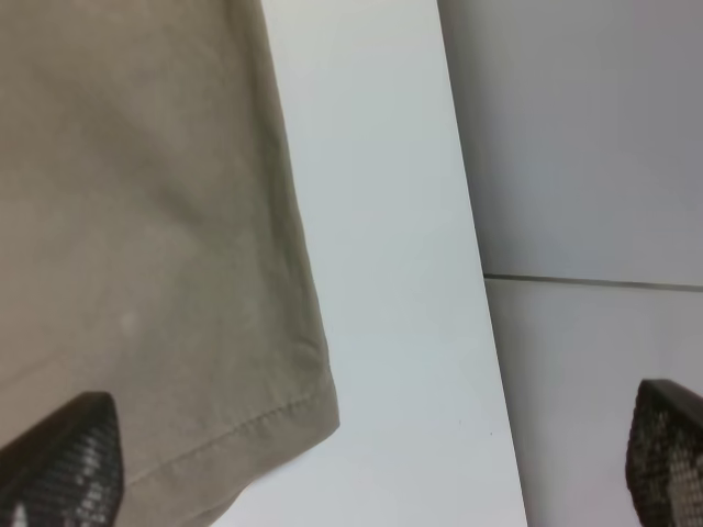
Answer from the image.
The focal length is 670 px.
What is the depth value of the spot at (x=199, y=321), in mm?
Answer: As far as I can tell, the spot at (x=199, y=321) is 235 mm from the camera.
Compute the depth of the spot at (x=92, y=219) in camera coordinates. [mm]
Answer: In camera coordinates, the spot at (x=92, y=219) has a depth of 210 mm.
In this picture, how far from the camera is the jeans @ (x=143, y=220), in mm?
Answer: The distance from the camera to the jeans @ (x=143, y=220) is 220 mm.
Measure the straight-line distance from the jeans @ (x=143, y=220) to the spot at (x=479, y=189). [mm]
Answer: The distance of the jeans @ (x=143, y=220) from the spot at (x=479, y=189) is about 195 mm.
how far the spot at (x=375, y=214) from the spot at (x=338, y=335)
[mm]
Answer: distance from the spot at (x=375, y=214) to the spot at (x=338, y=335) is roughly 54 mm
